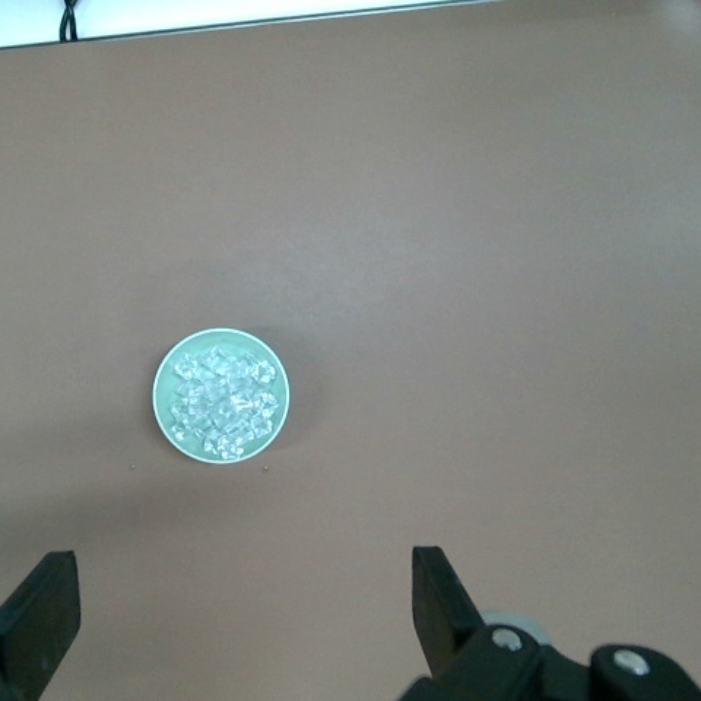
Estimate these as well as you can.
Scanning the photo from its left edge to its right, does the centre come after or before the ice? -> after
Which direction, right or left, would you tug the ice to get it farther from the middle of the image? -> left
